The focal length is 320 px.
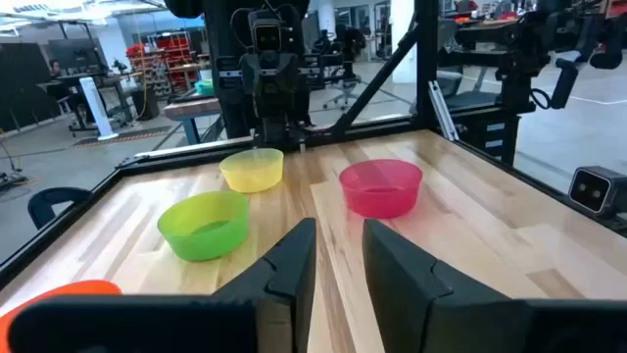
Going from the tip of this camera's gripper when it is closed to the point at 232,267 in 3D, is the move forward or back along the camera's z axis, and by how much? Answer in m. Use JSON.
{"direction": "forward", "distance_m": 0.269}

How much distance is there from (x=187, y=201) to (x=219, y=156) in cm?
29.8

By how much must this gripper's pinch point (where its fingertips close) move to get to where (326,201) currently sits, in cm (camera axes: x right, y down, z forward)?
(0.7, 1.6, 39.1)

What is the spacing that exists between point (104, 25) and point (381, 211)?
19.625 feet

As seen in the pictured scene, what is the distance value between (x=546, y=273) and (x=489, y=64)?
2.119 feet

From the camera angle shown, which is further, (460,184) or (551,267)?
(460,184)

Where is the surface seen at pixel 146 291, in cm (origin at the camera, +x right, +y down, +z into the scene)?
(-19.1, 12.7, 35.6)

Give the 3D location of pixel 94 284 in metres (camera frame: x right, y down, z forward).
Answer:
(-0.221, 0.106, 0.314)

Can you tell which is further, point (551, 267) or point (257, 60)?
point (257, 60)

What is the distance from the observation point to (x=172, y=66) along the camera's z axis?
198.96 inches

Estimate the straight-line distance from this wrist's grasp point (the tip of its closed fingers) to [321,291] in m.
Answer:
0.236

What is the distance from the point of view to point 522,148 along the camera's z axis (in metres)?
2.750

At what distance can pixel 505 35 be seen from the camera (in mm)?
717

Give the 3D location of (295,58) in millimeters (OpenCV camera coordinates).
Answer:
(-35, -211, 552)

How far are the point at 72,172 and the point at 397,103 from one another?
13.542 ft

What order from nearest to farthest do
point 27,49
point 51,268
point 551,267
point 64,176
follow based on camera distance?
point 551,267 → point 51,268 → point 64,176 → point 27,49

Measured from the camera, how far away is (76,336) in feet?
0.120

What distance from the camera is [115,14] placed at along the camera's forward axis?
476.1 cm

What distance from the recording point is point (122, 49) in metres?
4.976

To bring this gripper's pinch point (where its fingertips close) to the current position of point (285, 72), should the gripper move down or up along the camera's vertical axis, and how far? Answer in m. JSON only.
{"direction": "up", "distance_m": 0.209}

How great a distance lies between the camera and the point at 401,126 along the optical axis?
771 millimetres

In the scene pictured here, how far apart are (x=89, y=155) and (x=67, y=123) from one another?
178.8 centimetres

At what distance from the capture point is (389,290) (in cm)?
8.1

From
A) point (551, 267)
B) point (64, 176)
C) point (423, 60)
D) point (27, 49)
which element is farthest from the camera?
point (27, 49)

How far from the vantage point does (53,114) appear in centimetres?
492.9

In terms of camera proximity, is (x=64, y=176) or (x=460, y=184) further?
(x=64, y=176)
